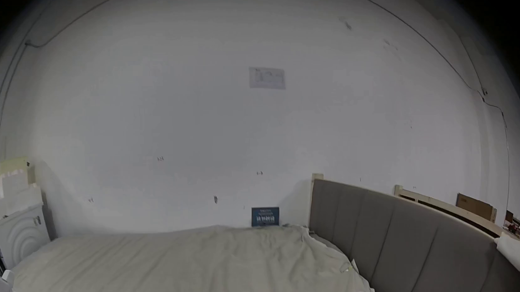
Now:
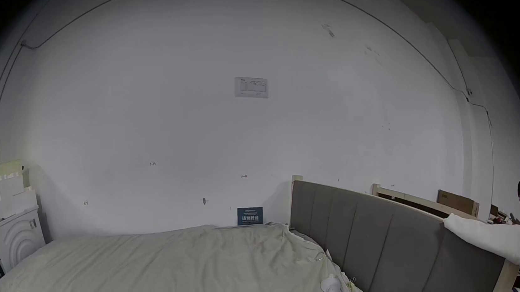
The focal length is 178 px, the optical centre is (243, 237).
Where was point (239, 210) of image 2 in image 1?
[254, 210]
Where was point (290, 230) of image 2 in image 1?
[310, 234]
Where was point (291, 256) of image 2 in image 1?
[313, 265]
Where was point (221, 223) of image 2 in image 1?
[233, 224]
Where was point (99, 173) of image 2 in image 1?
[104, 168]
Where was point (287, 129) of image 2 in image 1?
[306, 122]
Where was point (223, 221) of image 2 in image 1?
[236, 221]
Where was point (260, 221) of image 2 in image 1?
[276, 223]
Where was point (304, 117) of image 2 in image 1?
[325, 110]
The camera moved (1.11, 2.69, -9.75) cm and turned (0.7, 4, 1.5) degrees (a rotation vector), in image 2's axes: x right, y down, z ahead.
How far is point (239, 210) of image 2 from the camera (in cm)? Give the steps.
Match in image 1: (254, 210)
Lens distortion: small
Corrected for the turn = (254, 210) rotated by (-0.7, -4, -1.5) degrees = (241, 212)
Disparity in x = 241 - 239 = 2 px, too small to triangulate
Depth: about 120.2 cm
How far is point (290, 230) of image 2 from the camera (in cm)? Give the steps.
Match in image 1: (310, 234)
Lens distortion: small
Corrected for the turn = (310, 234) rotated by (-0.7, -4, -1.5) degrees = (296, 235)
Disparity in x = 296 - 290 = 6 px, too small to triangulate
Depth: about 98.6 cm
